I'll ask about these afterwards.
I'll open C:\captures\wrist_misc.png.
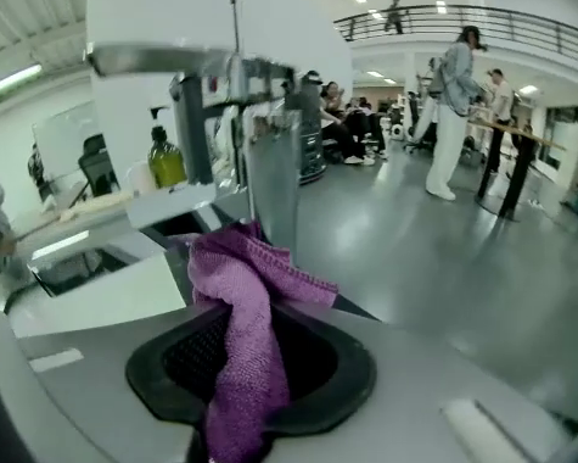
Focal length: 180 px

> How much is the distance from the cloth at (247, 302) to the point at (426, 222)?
Approximately 1.60 m
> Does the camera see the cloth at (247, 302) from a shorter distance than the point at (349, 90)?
Yes
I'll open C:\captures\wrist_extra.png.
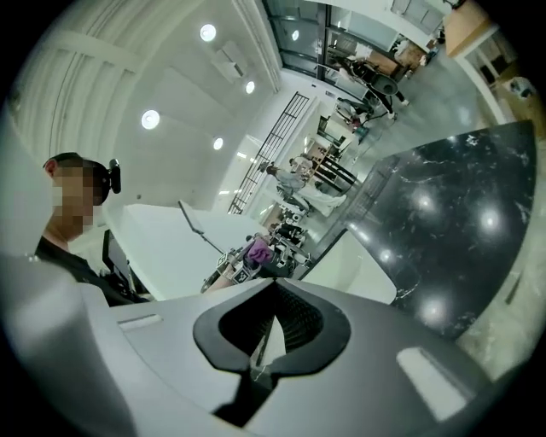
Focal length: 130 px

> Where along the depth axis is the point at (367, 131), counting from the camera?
Approximately 2.91 m
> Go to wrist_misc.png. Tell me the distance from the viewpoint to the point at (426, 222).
Approximately 1.29 m
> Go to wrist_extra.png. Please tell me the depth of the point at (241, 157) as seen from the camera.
Approximately 5.78 m
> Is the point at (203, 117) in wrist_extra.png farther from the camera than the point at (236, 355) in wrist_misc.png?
Yes
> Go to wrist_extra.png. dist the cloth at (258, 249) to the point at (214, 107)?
Approximately 5.40 m
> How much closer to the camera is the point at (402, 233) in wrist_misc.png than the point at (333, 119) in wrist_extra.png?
3.25 m
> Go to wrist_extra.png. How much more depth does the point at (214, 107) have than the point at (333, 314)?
Approximately 3.43 m
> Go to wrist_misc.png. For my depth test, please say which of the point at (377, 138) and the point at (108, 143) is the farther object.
The point at (377, 138)
